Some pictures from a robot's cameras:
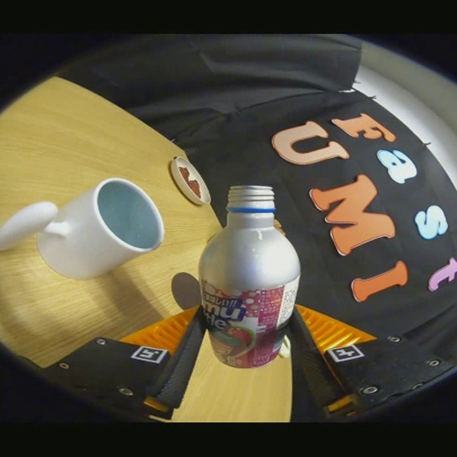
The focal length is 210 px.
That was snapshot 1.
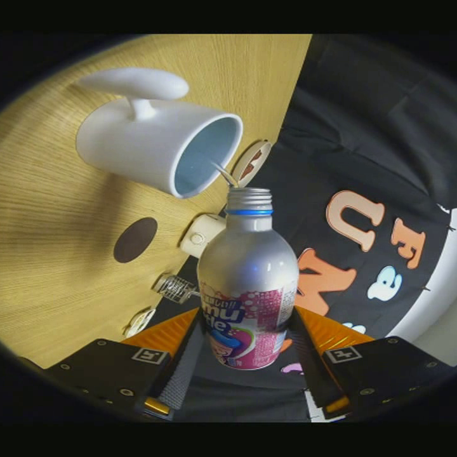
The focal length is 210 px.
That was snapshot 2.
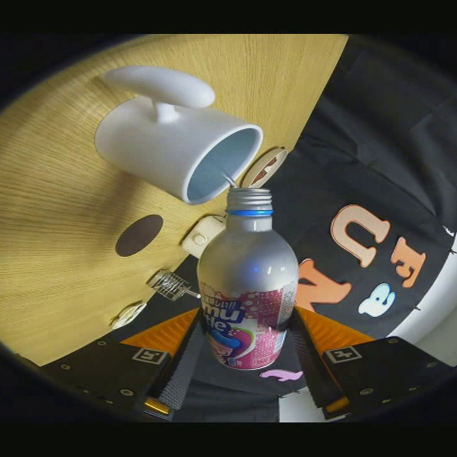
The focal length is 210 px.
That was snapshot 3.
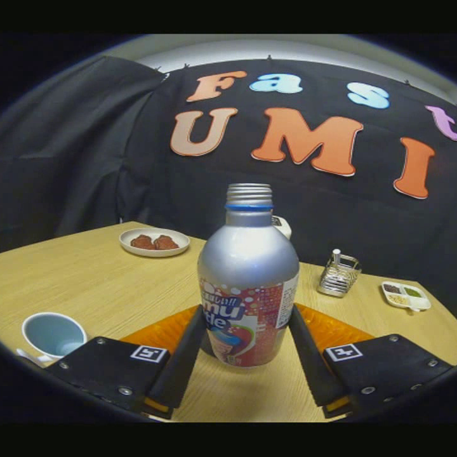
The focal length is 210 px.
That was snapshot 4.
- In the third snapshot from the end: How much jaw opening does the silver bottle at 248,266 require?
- 2.4 inches.
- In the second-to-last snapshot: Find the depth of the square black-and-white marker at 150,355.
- 2.7 inches.
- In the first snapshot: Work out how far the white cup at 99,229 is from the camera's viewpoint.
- 4.4 inches.
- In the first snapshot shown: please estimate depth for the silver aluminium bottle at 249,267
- 4.2 inches.
